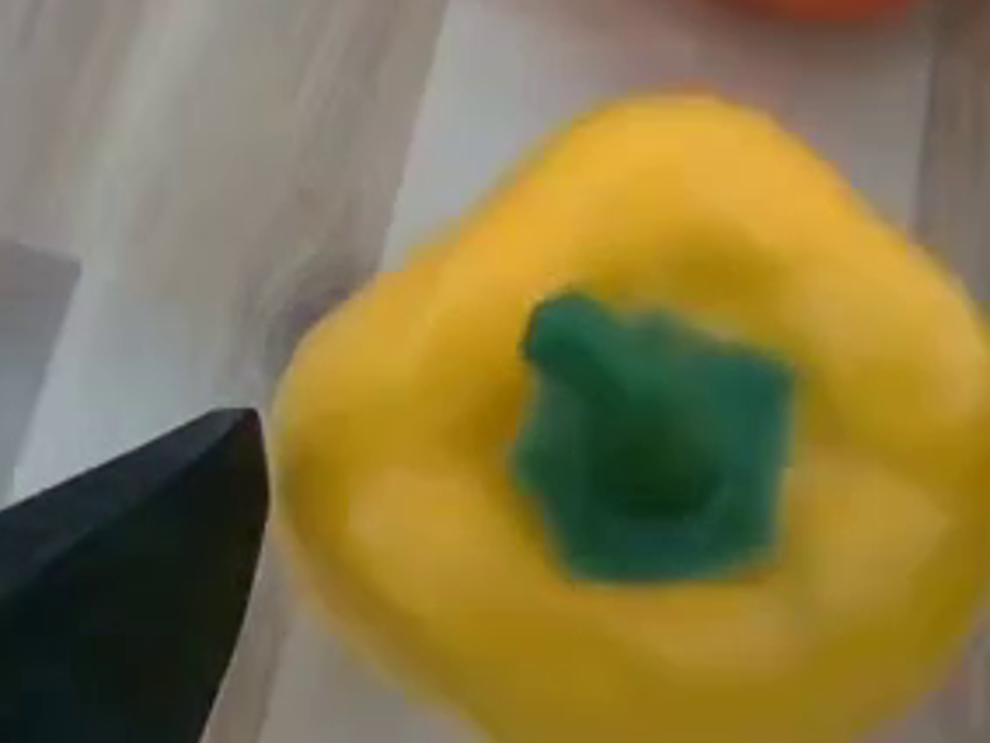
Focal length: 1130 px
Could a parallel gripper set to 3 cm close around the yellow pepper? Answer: Nope
